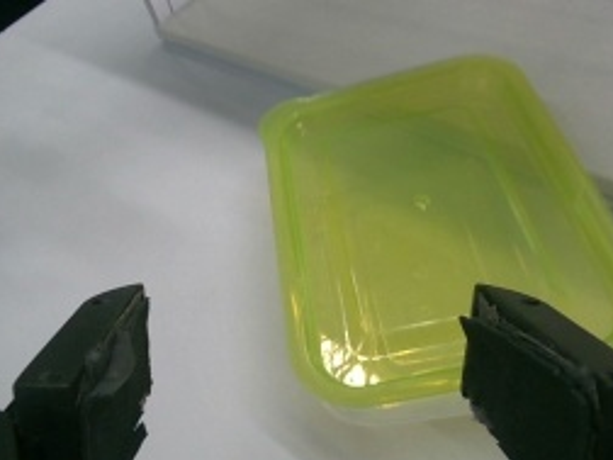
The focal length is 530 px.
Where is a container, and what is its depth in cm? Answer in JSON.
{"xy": [439, 205], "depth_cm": 25.3}
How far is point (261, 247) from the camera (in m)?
0.27
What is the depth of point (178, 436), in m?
0.23
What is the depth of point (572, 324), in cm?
8.2
